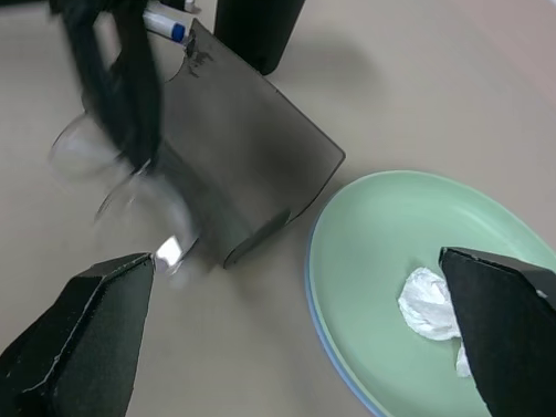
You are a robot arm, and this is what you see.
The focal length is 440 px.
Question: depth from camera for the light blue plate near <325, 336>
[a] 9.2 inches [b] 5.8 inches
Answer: a

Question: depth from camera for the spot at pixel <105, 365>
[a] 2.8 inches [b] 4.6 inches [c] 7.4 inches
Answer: a

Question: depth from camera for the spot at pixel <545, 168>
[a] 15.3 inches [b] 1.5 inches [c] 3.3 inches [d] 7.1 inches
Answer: a

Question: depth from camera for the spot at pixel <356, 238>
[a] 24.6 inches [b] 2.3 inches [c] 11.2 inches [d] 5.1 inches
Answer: c

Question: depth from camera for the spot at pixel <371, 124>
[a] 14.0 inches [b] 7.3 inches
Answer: a

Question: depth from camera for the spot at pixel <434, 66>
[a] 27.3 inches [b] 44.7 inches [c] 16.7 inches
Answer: c

